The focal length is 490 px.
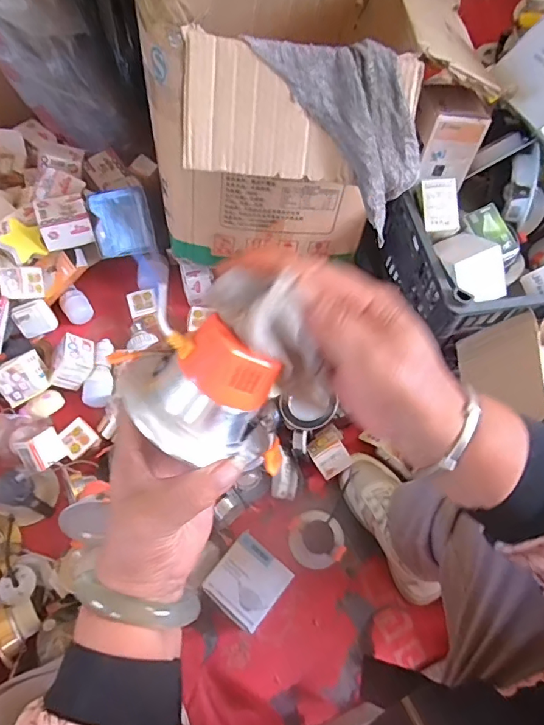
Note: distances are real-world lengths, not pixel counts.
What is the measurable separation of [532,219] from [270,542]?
714 millimetres

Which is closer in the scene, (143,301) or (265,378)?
(265,378)

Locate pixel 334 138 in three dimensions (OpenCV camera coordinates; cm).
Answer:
(7.9, -28.4, 61.6)

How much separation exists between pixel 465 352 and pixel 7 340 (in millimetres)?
800

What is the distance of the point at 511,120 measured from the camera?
0.774m

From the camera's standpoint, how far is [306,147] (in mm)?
619

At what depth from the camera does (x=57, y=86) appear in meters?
0.910

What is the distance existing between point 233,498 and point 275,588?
6.09 inches

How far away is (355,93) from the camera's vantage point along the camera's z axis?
0.585m

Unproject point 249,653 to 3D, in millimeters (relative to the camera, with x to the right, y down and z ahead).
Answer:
(-34, 432, 721)

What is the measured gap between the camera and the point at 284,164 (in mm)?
621

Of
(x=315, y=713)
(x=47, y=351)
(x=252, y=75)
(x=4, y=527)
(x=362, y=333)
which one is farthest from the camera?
(x=47, y=351)

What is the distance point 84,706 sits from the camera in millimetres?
253

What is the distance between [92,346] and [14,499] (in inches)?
10.99

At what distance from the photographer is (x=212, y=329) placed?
0.257m

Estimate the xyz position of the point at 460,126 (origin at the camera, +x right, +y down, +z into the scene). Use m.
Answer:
(0.267, -0.333, 0.686)

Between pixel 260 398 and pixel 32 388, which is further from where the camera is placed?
pixel 32 388

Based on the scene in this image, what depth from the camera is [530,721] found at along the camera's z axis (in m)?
0.249

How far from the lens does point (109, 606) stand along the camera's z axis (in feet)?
0.912

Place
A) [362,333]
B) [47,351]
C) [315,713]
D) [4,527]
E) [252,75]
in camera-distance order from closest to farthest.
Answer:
[362,333] → [252,75] → [315,713] → [4,527] → [47,351]

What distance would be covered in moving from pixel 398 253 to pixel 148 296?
1.540 feet

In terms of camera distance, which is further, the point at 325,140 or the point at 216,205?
the point at 216,205

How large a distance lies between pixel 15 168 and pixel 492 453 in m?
1.138
